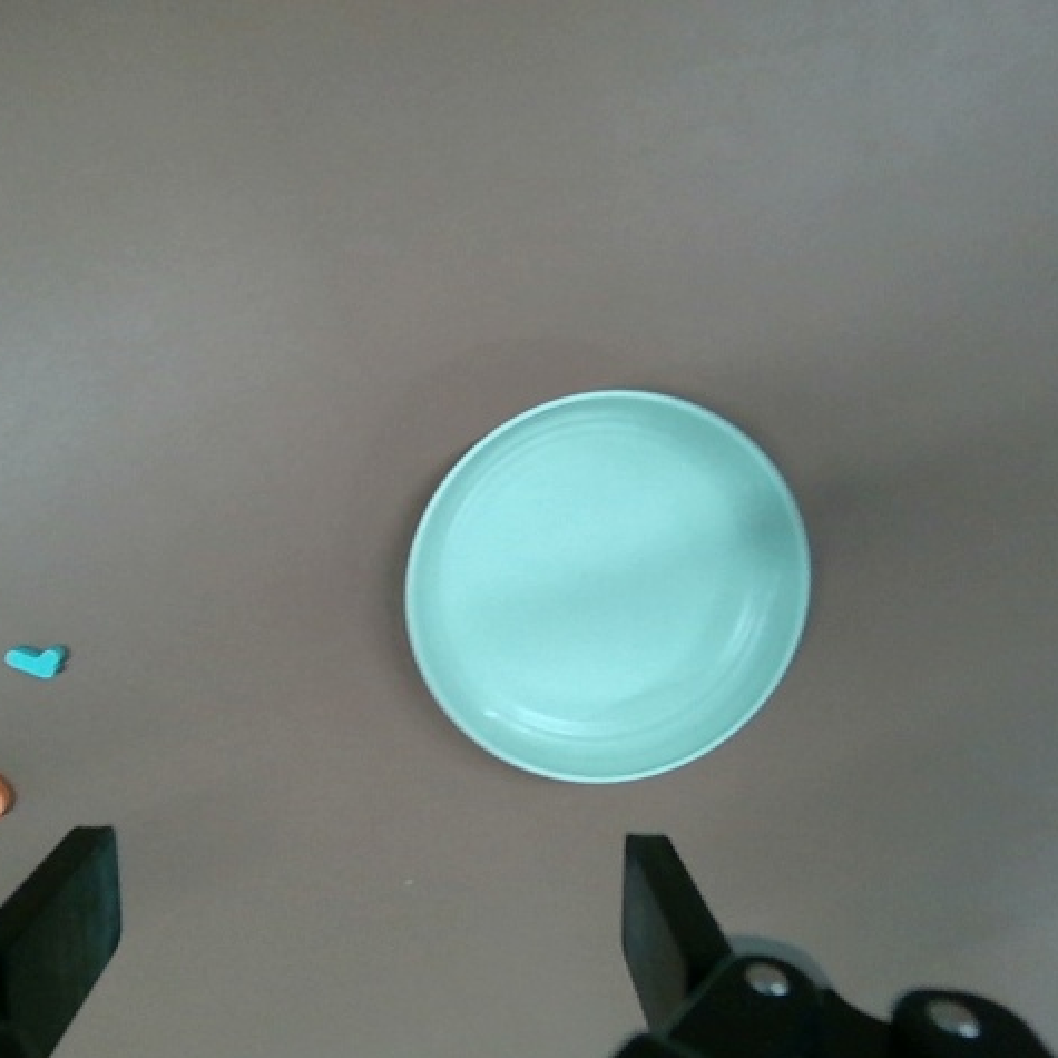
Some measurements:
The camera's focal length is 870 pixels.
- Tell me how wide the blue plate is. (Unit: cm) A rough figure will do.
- 20 cm.
